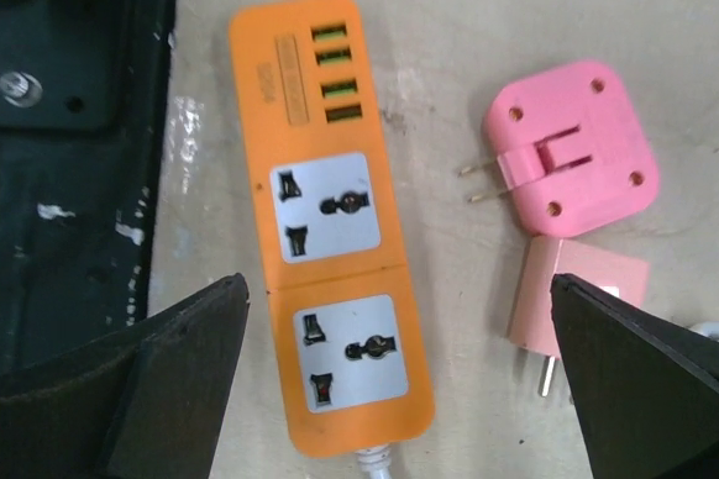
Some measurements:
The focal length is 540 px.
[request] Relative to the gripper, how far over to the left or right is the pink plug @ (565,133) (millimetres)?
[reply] right: 65mm
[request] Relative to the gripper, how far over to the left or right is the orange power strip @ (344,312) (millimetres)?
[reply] left: 19mm
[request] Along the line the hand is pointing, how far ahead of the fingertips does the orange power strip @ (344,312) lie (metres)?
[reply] 0.011m
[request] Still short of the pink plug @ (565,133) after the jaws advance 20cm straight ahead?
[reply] no
